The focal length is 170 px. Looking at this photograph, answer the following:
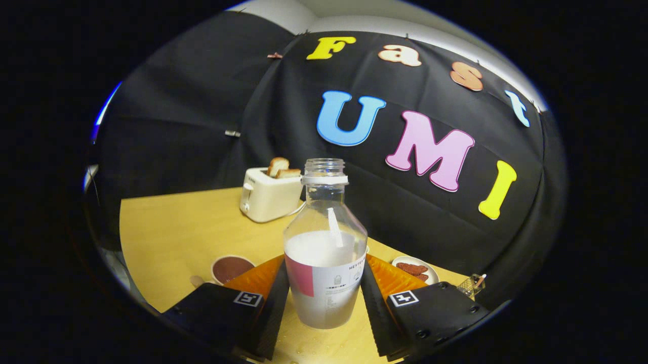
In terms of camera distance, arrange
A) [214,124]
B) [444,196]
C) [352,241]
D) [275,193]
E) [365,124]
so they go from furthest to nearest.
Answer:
1. [214,124]
2. [365,124]
3. [444,196]
4. [275,193]
5. [352,241]

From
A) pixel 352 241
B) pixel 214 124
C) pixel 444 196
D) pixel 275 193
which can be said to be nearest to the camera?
pixel 352 241

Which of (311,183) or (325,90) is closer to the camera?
(311,183)

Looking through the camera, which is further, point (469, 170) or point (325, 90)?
point (325, 90)

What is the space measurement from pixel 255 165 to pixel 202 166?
39.1 cm

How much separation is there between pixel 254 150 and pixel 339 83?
0.661 metres

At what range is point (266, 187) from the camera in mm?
447

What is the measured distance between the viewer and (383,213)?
67.6 centimetres

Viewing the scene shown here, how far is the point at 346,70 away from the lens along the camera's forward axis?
2.121 feet

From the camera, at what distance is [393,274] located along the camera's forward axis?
99mm

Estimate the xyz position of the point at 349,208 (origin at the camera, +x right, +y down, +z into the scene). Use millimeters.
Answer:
(95, 103, 738)

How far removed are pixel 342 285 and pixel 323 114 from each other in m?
0.807

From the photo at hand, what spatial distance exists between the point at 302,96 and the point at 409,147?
63.1 cm

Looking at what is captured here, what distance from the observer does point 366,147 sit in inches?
26.45

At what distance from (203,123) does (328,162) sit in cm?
108.9

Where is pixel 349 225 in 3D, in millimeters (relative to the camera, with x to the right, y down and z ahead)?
(13, 28, 105)

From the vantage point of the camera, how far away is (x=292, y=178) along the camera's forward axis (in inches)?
21.14

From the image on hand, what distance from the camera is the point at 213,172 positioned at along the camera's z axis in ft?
3.064

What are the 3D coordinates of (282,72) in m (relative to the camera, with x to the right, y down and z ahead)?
(-0.302, -0.883, 0.799)

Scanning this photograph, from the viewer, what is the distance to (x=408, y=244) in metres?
0.640

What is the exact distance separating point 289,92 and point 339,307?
1047mm

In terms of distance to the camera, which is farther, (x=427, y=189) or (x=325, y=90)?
(x=325, y=90)

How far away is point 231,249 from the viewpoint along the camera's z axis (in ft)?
1.084
